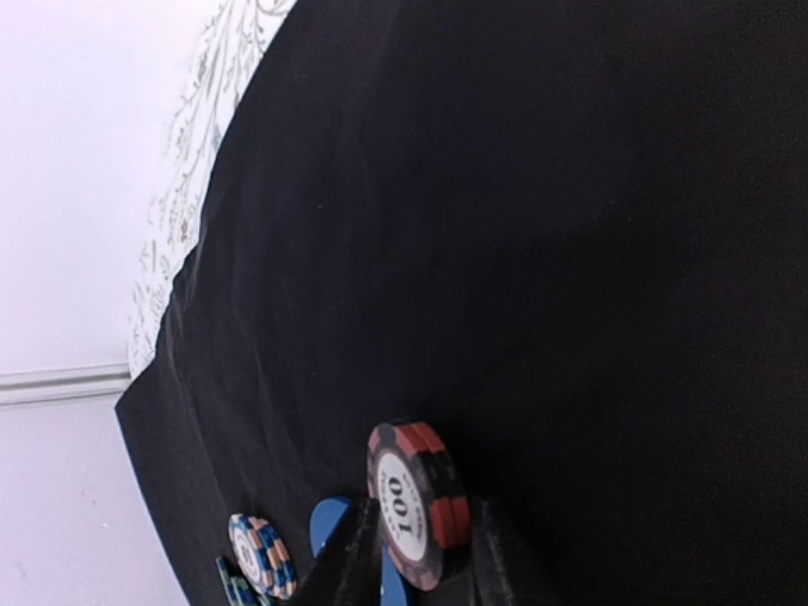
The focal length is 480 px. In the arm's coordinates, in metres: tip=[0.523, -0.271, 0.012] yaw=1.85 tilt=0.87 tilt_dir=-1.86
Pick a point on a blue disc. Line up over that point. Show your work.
Blue disc: at (393, 601)
Spot straight below the gripper: (426, 517)
Error right in the image ≈ -0.020 m
Error up in the image ≈ -0.041 m
Image right, in the arm's axes = (cos(yaw), sin(yaw)) = (cos(1.85), sin(1.85)) = (-0.276, 0.961)
Image up, in the arm's axes = (-sin(yaw), cos(yaw)) = (-0.961, -0.276)
Move = error right × image right + error up × image up = -0.020 × (-0.276, 0.961) + (-0.041) × (-0.961, -0.276) = (0.045, -0.008) m
Target = tip + move = (0.523, -0.271) + (0.045, -0.008) = (0.568, -0.279) m
Distance to move = √(0.045² + (-0.008)²) = 0.046 m
Lined up to begin with (within 0.02 m)? 0.046 ≥ 0.02, so no
